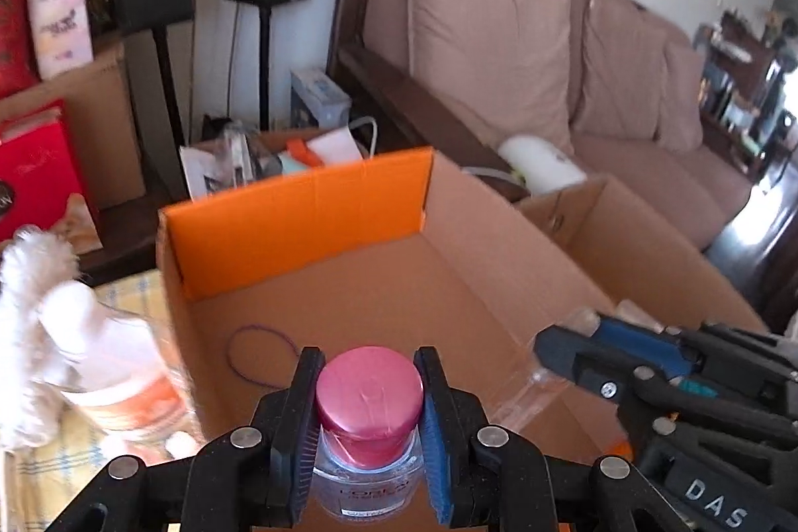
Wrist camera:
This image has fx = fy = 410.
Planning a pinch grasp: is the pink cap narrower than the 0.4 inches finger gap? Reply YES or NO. NO
